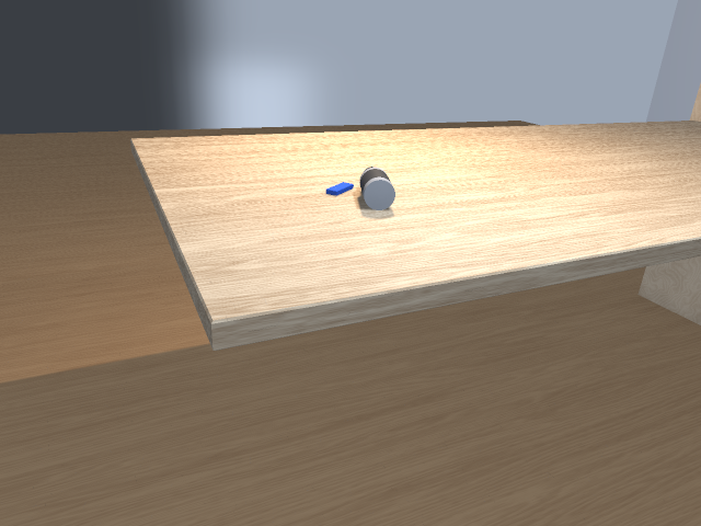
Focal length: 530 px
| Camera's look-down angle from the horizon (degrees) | 24 |
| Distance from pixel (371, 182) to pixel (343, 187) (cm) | 10 |
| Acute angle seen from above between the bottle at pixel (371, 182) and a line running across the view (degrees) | 86 |
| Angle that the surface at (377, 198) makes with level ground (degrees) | 90 |
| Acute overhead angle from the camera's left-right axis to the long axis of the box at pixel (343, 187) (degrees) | 61 |
